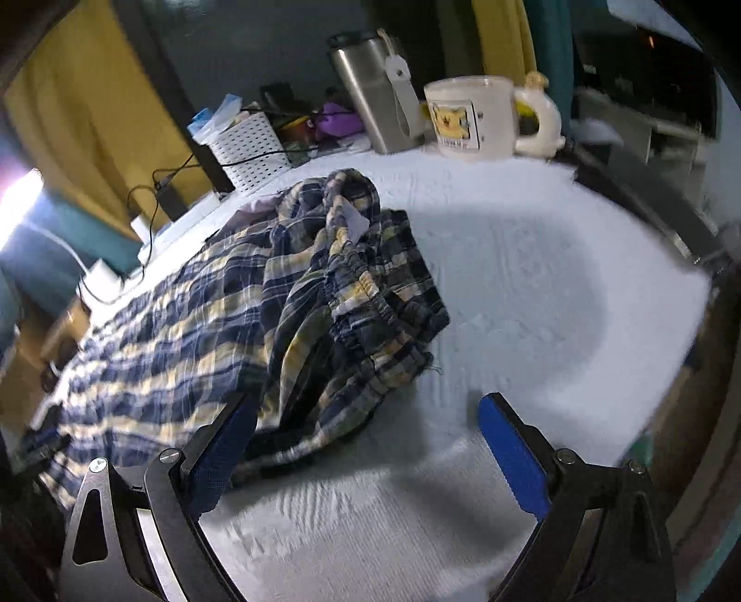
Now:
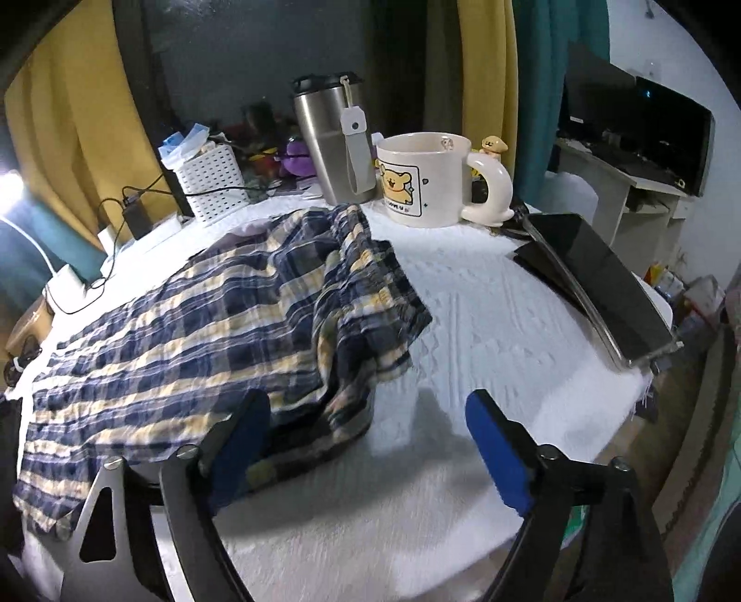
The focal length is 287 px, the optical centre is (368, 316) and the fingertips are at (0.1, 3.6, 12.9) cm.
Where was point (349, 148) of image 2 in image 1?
[397, 93]
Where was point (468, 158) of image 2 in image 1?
[515, 94]
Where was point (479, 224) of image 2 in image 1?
[533, 155]
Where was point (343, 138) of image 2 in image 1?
[389, 84]
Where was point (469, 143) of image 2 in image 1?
[511, 82]
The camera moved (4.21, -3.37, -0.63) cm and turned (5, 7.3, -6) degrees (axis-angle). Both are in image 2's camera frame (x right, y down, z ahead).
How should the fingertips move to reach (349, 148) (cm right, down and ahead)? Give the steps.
Match in image 1: (397, 93)
Lens distortion: too large to triangulate
Depth by eye ≈ 26.3 cm
Right of the camera ≈ -1.9 cm
Down from the camera ≈ -17.6 cm
Offset = (right, down, depth) − fingertips = (-1.9, -17.6, 26.3) − (0.1, 3.6, 12.9) = (-2.0, -21.2, 13.4) cm
Between the fingers? no
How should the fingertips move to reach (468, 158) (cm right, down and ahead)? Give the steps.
Match in image 1: (515, 94)
Lens distortion: too large to triangulate
Depth by eye ≈ 22.1 cm
Right of the camera ≈ 9.1 cm
Down from the camera ≈ -14.5 cm
Offset = (right, down, depth) − fingertips = (9.1, -14.5, 22.1) − (0.1, 3.6, 12.9) = (9.0, -18.1, 9.2) cm
Between the fingers? no
